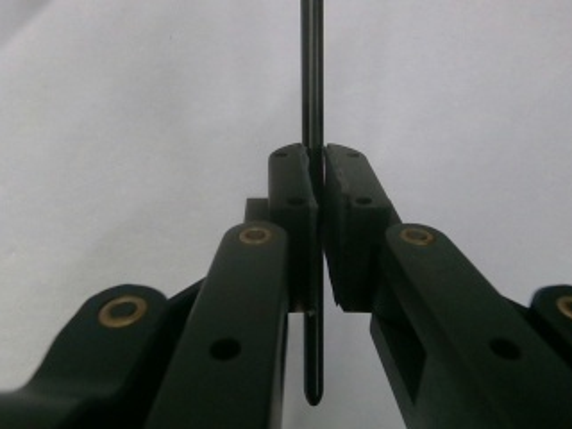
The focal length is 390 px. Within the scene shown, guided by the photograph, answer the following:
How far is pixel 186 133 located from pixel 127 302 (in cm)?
10.5

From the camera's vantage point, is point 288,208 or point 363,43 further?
point 363,43

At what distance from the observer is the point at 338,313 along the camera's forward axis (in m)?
0.148

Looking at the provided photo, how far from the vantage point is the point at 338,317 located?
14.7 centimetres

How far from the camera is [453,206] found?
0.522 feet

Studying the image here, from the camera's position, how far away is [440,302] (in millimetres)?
61

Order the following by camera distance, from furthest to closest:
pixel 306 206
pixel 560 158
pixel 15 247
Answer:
pixel 560 158, pixel 15 247, pixel 306 206

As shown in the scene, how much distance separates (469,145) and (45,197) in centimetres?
17.4

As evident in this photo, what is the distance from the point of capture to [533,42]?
17.6cm

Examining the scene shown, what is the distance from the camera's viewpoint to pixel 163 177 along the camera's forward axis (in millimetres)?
153

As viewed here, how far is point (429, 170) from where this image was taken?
0.161m

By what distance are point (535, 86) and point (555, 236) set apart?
0.223ft

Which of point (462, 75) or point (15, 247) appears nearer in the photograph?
point (15, 247)

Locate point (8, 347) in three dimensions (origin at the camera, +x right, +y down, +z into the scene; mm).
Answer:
(-100, 48, 139)

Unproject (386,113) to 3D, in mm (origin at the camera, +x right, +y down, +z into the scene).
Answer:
(43, -43, 165)

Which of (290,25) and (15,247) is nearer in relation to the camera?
(15,247)

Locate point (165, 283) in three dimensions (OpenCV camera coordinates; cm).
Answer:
(-4.5, 2.6, 14.6)

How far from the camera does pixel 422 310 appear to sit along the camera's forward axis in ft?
0.202

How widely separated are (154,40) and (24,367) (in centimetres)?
13.6

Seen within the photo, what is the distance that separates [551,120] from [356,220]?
5.54 inches

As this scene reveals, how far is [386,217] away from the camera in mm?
84

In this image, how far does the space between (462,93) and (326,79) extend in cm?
6.1

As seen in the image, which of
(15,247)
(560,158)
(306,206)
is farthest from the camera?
(560,158)
